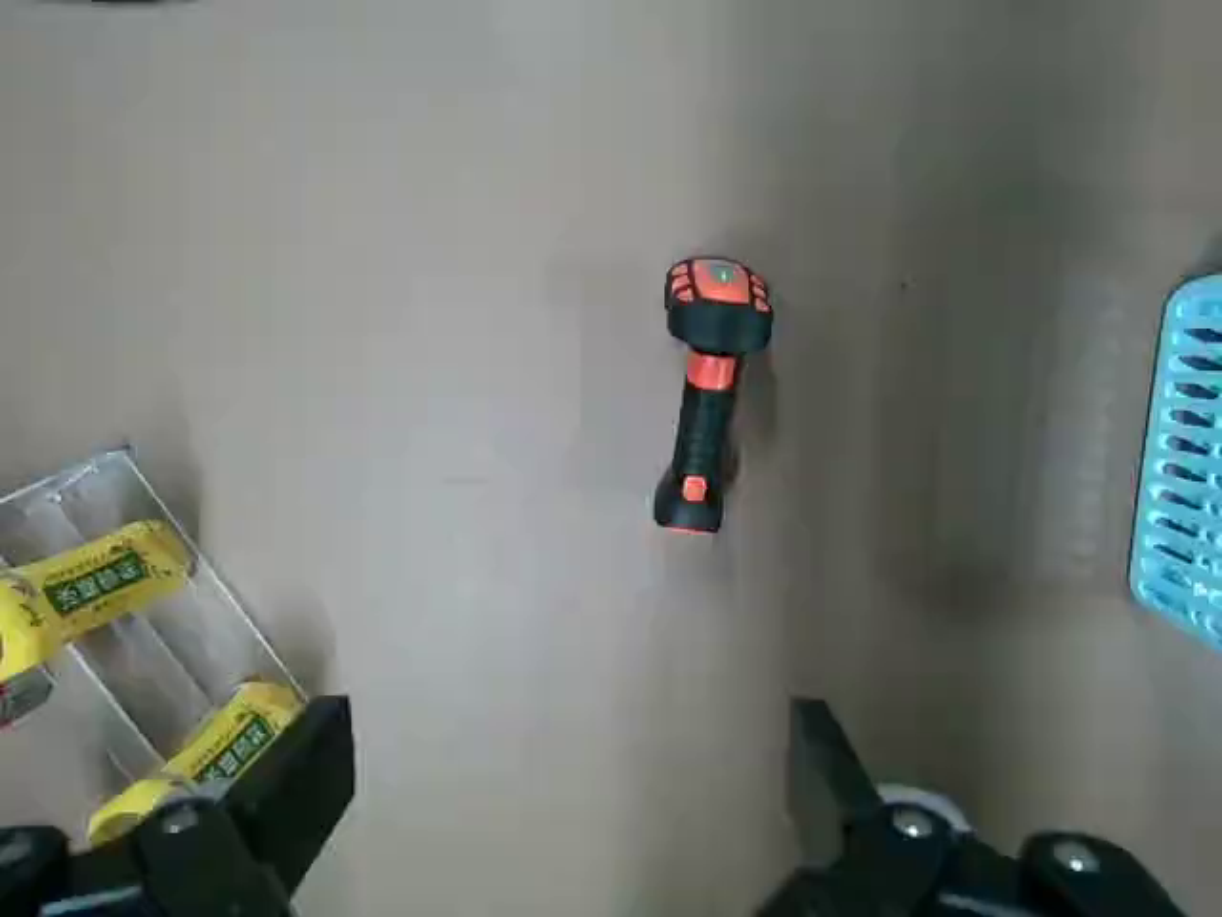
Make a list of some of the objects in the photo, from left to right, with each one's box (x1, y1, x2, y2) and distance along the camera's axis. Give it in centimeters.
clear plastic tray: [0, 451, 302, 842], 61.5 cm
yellow tube: [0, 522, 191, 682], 45.9 cm
yellow tube: [88, 682, 302, 846], 56.2 cm
red black barcode scanner: [655, 258, 773, 533], 47.7 cm
blue plastic basket: [1130, 275, 1222, 650], 53.6 cm

